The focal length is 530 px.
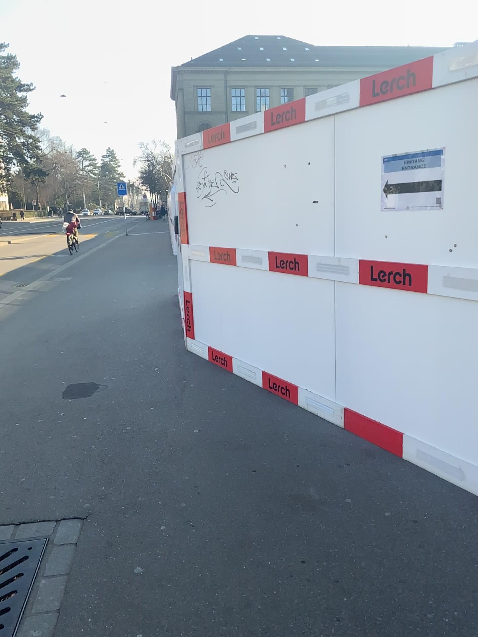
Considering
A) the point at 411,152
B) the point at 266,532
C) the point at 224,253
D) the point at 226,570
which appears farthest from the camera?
the point at 224,253

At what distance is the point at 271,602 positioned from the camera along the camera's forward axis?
78.4 inches

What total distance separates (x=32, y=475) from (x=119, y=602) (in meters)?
1.27

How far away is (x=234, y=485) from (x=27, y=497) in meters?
1.11

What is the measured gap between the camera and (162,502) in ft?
8.87

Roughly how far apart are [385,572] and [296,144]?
2617mm

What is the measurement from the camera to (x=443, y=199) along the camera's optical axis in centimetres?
259

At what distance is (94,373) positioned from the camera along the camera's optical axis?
4789mm

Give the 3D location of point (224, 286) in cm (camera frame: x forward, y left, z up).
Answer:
(481, 13, 23)

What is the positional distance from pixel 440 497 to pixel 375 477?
339 mm

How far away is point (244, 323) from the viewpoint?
4570 millimetres

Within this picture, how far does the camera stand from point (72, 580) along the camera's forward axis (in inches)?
85.9

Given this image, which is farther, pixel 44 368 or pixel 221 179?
pixel 44 368

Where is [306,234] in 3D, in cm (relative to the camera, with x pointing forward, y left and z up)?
(359, -46, 53)

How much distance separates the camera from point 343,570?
214cm

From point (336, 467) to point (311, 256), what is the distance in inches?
55.1

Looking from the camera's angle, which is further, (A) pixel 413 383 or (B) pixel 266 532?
(A) pixel 413 383

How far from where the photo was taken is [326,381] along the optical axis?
12.0 feet

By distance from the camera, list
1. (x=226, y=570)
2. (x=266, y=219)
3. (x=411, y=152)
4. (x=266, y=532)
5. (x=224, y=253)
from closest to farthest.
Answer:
(x=226, y=570)
(x=266, y=532)
(x=411, y=152)
(x=266, y=219)
(x=224, y=253)

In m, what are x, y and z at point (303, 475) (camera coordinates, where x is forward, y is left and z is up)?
(2.90, -0.36, -0.90)

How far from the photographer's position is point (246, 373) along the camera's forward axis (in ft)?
15.1

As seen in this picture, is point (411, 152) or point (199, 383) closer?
point (411, 152)

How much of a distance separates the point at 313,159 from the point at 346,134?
335 mm
